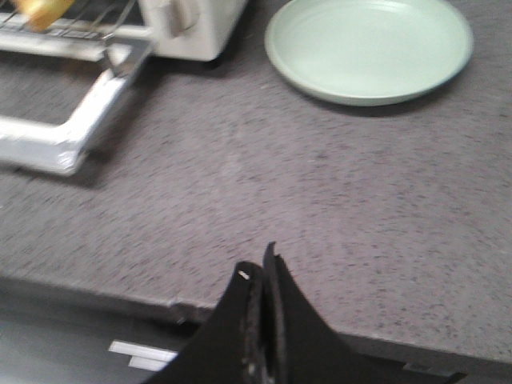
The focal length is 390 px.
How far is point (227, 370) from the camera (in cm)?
6.4
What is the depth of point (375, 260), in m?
0.28
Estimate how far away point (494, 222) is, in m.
0.29
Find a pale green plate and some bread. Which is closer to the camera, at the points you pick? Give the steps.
Pale green plate: pixel (353, 52), depth ≈ 42.2 cm
Bread: pixel (42, 12), depth ≈ 34.3 cm
Depths: 34.3 < 42.2
Closer: bread
